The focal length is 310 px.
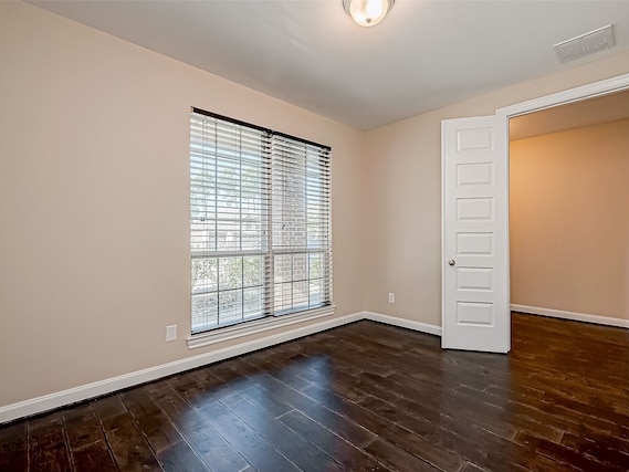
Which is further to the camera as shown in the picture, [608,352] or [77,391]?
[608,352]

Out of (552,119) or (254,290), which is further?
(552,119)

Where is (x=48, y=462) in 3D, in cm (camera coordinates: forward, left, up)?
(152, 134, -114)

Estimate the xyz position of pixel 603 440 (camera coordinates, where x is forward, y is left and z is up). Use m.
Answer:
(1.82, -1.58, -1.13)

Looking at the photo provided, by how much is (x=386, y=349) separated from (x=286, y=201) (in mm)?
1856

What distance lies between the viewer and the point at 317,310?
12.3 feet

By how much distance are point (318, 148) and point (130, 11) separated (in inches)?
88.5

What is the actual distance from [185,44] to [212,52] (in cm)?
21

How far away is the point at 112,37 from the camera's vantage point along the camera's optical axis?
87.6 inches

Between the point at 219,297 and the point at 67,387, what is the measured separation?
1.23 metres

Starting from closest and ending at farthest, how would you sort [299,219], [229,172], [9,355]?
1. [9,355]
2. [229,172]
3. [299,219]

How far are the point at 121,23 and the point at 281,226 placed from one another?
2104mm

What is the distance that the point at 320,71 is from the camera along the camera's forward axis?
2784 millimetres

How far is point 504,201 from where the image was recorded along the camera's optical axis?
3.15 meters

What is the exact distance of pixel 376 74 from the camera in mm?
2885

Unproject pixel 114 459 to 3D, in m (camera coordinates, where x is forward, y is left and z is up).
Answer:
(1.56, 1.03, -1.14)

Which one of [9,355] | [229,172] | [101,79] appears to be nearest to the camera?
[9,355]

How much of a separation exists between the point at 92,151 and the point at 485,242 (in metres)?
3.51

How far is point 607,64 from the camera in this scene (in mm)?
2711

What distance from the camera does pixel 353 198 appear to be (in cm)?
427

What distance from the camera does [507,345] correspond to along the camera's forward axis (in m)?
3.18

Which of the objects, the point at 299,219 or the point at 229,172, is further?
the point at 299,219

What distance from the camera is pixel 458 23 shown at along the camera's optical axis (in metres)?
2.22
